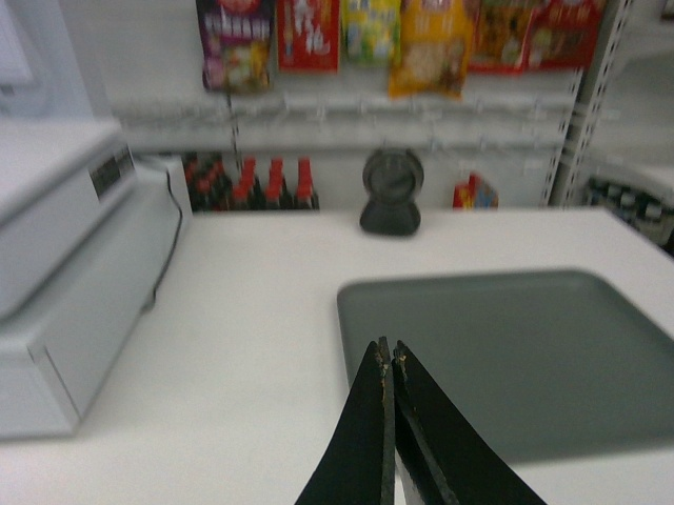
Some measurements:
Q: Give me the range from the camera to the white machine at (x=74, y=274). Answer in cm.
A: 37.5
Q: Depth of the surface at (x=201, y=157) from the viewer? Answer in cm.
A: 108.8
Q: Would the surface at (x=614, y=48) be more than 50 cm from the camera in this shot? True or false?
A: True
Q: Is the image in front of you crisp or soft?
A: Soft and slightly blurry.
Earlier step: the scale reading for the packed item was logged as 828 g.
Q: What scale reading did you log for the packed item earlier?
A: The logged scale reading was 828 g.
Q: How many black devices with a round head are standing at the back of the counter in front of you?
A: There is one black device with a round head.
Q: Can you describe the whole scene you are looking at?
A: You are facing a white counter with a dark grey-green mat or tray on the right and a large white machine-like object on the left. A small black round-headed device stands near the back edge, with red-capped dark bottles behind the counter. Colourful snack-like packets hang on a white shelving rack in the background, and your dark gripper fingers are at the bottom.
